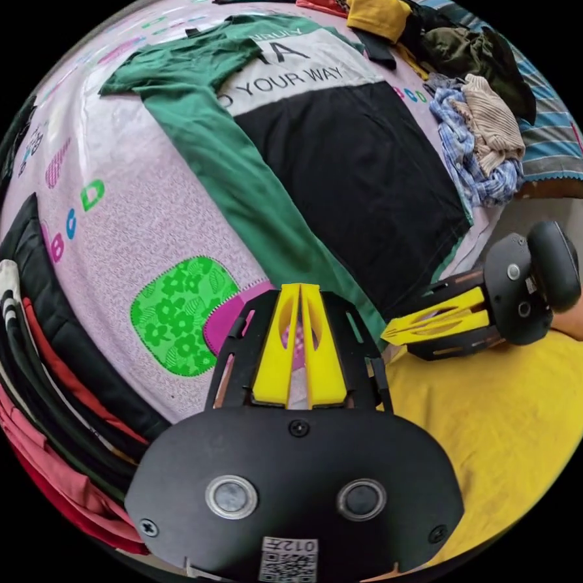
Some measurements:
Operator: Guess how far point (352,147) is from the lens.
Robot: Roughly 17.9 centimeters from the viewpoint.
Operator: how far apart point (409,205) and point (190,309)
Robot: Roughly 29.8 centimeters.
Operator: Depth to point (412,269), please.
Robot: The depth is 21.4 centimeters.
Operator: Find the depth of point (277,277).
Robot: I'd estimate 17.8 centimeters.
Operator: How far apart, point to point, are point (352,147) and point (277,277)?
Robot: Roughly 18.7 centimeters in a straight line.
